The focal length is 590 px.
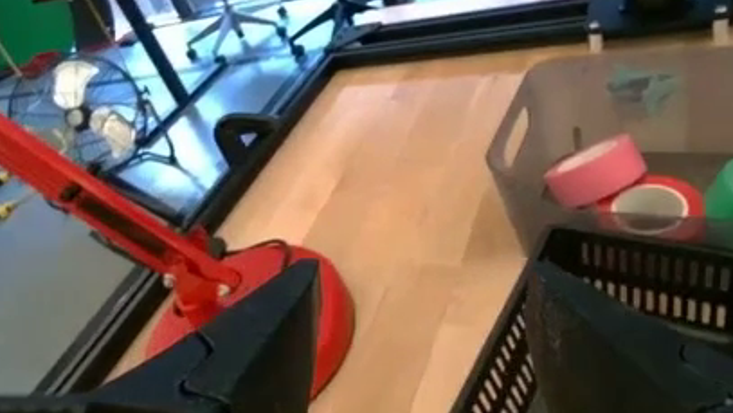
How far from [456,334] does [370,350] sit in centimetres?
5.7

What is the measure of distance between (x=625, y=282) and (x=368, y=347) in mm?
162

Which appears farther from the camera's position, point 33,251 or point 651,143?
point 33,251

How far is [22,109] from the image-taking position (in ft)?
9.24

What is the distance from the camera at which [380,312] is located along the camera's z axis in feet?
1.32

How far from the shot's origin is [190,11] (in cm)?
362.0

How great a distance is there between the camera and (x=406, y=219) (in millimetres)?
469

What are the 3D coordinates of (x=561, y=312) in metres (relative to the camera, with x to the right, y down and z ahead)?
(0.030, 0.016, 0.089)

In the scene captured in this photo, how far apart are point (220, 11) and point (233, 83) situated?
700 mm

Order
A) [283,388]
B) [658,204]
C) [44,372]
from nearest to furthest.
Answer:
[283,388] → [658,204] → [44,372]

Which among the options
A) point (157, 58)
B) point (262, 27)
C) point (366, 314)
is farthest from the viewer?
point (262, 27)

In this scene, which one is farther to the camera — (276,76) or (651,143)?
(276,76)

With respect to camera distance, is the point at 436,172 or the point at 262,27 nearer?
the point at 436,172

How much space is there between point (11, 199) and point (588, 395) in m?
3.45

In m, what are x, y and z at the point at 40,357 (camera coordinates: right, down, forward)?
(-1.061, 0.491, 1.900)

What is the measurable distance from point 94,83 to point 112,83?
81 mm

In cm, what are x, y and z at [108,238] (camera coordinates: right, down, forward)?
(-16.1, 2.0, 36.3)

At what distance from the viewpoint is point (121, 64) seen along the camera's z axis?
3443mm

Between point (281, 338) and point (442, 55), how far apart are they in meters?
0.63

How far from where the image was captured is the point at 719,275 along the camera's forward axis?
0.930ft

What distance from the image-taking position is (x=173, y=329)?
409mm

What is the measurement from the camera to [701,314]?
0.30 m

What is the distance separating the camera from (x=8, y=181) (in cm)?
319.1
